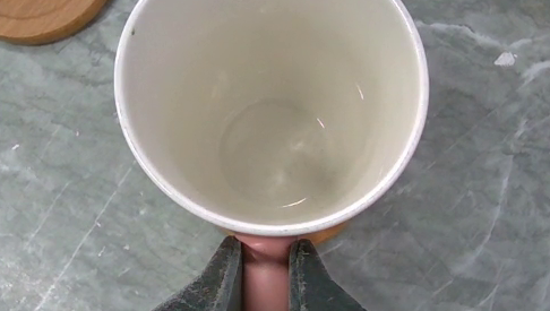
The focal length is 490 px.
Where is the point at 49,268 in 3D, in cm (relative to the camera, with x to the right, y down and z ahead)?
(-10.9, 5.5, 23.7)

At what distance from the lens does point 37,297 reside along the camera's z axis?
0.23 meters

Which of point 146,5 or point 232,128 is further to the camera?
point 232,128

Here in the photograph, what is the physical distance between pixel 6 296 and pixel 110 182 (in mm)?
74

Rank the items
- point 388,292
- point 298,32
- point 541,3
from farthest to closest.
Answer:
point 541,3, point 388,292, point 298,32

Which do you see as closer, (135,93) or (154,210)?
(135,93)

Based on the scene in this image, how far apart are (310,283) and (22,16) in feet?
0.74

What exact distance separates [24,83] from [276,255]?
187 millimetres

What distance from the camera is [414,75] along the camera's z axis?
0.427 ft

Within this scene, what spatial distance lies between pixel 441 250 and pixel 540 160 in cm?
6.7

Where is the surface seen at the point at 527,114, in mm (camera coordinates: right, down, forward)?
(126, -20, 242)

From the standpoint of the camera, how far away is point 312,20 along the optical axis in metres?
0.16

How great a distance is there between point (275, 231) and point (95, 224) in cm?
14.8

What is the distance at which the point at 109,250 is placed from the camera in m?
0.24

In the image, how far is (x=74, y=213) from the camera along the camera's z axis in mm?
242

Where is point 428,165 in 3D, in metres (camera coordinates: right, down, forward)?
(0.075, 0.005, 0.239)

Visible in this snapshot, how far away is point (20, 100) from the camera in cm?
25.4

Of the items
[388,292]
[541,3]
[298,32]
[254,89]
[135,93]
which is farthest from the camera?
[541,3]

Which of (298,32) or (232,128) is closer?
(298,32)

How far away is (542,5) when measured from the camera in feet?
0.83

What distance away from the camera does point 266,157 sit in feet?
0.73

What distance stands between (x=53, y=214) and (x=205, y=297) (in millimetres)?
175

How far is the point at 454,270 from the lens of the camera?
22.8 centimetres
